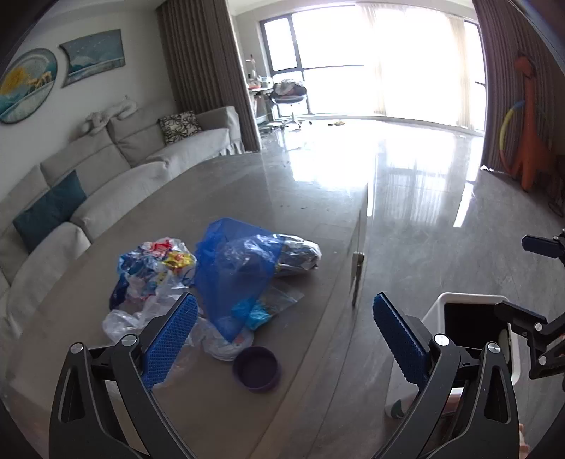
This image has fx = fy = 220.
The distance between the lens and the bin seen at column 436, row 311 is 0.30 m.
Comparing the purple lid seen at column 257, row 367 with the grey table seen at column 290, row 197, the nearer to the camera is the purple lid.
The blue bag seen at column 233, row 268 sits 0.23 m from the camera.
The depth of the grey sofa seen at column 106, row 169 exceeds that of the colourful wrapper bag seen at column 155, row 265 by 1.02 m.
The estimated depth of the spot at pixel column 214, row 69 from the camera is 1.66 m.
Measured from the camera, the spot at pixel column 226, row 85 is 1.77 m away.
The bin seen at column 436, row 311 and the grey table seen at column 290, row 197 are 0.37 m apart.
